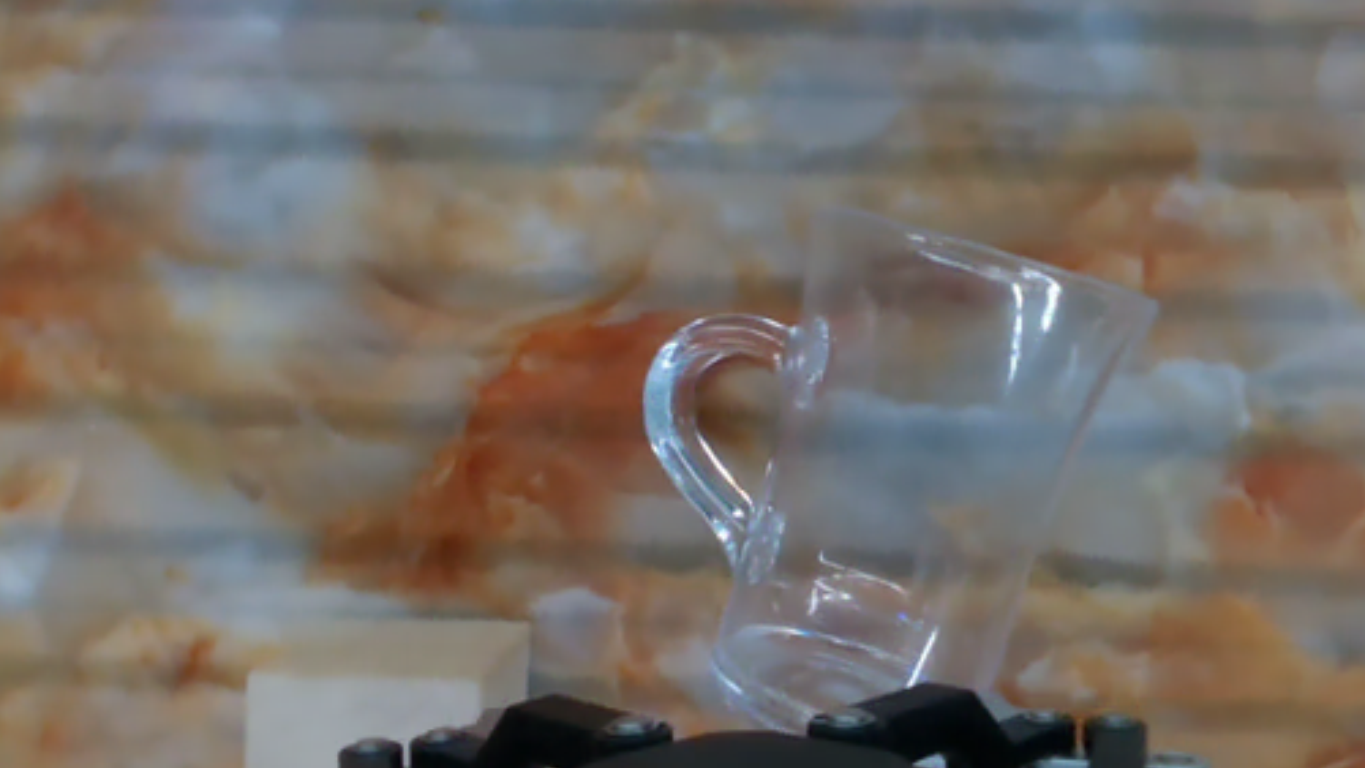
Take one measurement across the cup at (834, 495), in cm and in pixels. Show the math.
Physical size: about 15.4 cm
Edges: (739, 712), (948, 239)
Size in pixels = sqrt((948 - 739)^2 + (712 - 239)^2) = 517 px
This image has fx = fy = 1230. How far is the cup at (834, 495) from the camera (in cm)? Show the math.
Depth = focal length * physical size / size in pixels = 1230 * 15.4 / 517 = 36.6 cm
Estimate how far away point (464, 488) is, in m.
0.370
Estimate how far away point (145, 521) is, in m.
0.374
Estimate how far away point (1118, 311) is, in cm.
36.2
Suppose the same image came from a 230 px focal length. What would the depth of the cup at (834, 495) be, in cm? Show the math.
Depth = focal length * physical size / size in pixels = 230 * 15.4 / 517 = 6.9 cm
